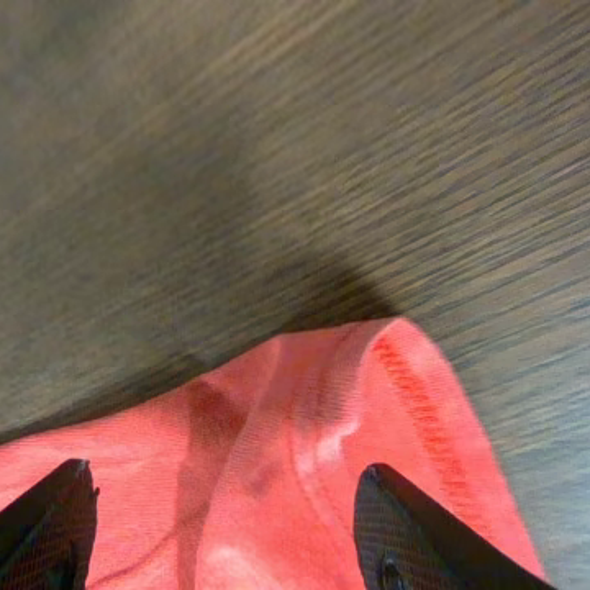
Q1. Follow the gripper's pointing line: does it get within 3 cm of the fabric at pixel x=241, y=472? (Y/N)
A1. Y.

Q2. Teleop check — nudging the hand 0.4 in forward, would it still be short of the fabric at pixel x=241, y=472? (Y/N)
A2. Y.

